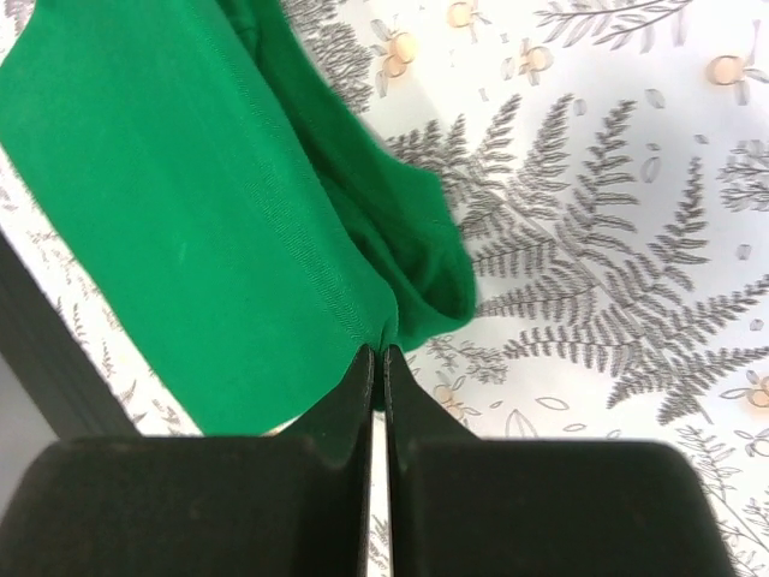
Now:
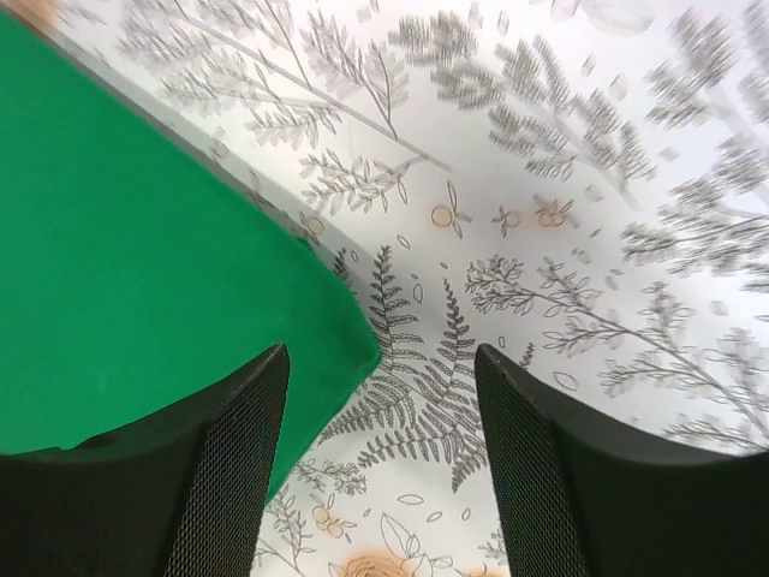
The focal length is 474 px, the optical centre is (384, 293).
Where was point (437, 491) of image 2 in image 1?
[588, 402]
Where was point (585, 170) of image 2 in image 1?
out of view
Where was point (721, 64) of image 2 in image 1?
out of view
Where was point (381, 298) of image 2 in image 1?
[597, 168]
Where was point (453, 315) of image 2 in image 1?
[688, 206]
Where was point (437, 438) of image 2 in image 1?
[611, 346]
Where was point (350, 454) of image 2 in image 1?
[496, 340]
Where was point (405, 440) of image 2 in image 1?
[569, 340]
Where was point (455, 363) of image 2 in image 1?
[668, 265]
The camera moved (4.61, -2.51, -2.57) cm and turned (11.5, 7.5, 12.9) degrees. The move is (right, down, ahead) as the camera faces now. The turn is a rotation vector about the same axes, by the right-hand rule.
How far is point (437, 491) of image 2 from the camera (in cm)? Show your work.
Same point in image 1: (588, 402)
Lens distortion: small
Corrected for the turn = (588, 402) rotated by (-11.5, -7.5, -12.9) degrees = (557, 456)
Shift in x = 557 - 437 = 120 px
Pixels from centre = 557 - 384 = 173 px
Depth = (focal length * move right - pixels from centre * move ahead) / shift = (474 * 4.61 - 173 * (-2.57)) / 120 = (2185.14 - (-444.61)) / 120 = 2629.75 / 120 = 21.9 cm
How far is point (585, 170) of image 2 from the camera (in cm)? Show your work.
Same point in image 1: out of view, so can't triangulate
Depth by eye ~ 17.4 cm
